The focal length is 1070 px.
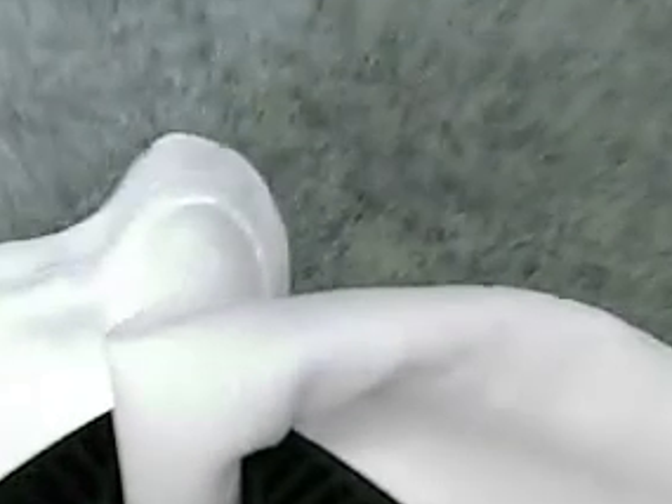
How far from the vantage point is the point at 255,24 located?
0.23 metres

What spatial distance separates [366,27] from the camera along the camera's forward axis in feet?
0.75

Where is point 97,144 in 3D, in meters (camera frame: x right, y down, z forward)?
(-0.051, -0.023, 0.225)

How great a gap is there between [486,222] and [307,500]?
13.5cm

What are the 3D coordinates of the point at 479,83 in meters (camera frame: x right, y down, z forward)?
(0.031, -0.036, 0.234)

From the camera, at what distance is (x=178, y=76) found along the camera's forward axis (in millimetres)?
225

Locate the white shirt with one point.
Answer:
[185,378]

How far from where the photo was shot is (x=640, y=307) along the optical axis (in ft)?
0.81

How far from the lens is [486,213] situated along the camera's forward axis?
23.9 centimetres

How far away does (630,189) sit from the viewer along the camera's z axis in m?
0.24

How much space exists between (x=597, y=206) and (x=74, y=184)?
0.375 ft

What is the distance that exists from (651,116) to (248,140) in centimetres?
8.8

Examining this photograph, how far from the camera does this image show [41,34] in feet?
0.72

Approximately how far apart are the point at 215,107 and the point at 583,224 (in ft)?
0.28

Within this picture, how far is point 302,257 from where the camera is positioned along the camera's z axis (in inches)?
9.21
